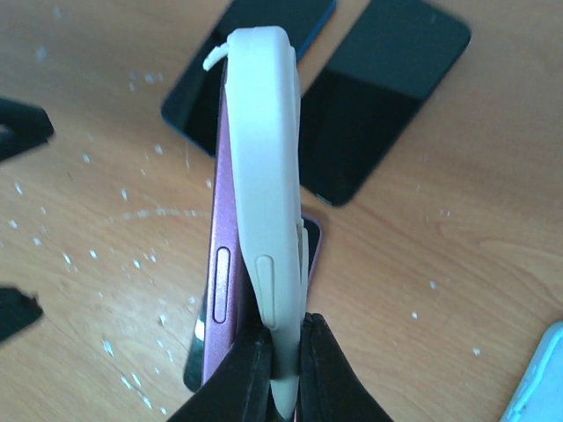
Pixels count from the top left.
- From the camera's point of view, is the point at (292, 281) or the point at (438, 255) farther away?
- the point at (438, 255)
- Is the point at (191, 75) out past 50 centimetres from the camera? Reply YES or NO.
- NO
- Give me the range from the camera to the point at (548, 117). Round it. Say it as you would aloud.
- twenty-two centimetres
